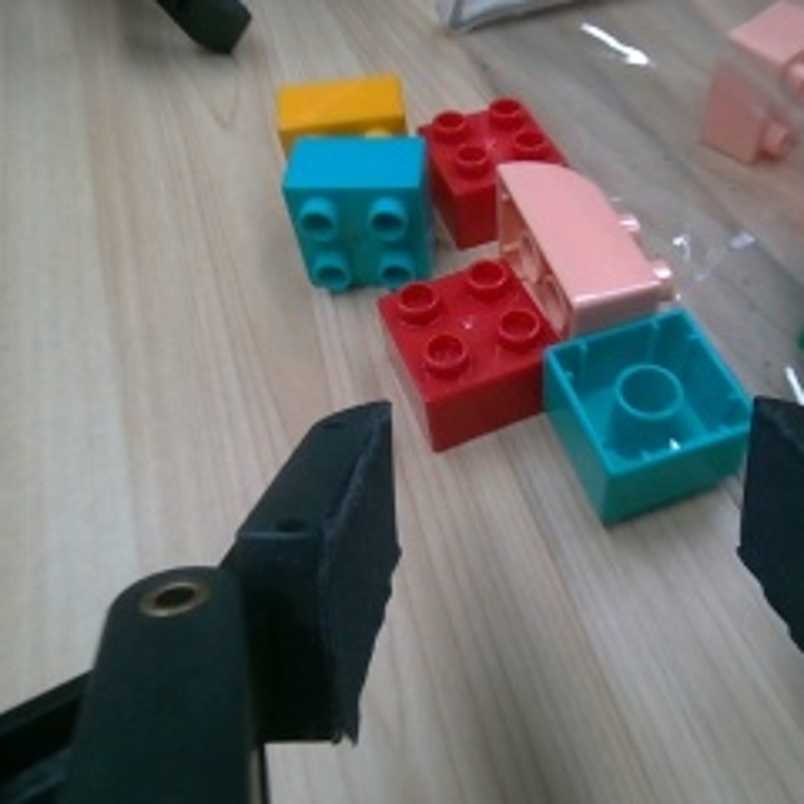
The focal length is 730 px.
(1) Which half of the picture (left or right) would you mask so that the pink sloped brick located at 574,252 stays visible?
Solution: left
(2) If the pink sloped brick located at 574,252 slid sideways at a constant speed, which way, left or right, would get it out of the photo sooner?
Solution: right
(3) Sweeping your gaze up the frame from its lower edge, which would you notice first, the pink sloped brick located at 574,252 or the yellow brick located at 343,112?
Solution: the pink sloped brick
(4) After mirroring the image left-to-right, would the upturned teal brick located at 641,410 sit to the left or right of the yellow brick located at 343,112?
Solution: left
